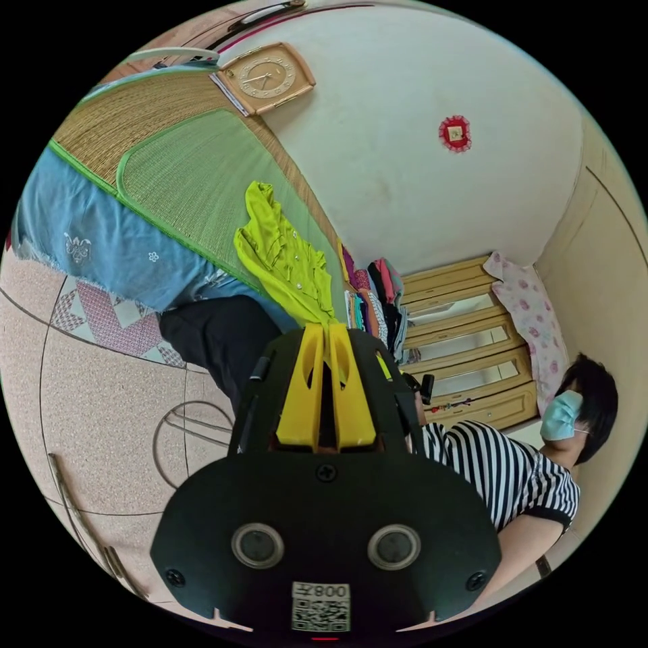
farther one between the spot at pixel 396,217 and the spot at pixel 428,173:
the spot at pixel 396,217
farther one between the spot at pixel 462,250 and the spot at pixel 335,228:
the spot at pixel 462,250
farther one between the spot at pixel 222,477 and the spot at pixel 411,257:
the spot at pixel 411,257
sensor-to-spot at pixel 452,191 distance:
1.14 m
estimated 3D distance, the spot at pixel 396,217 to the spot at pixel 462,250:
1.10 m
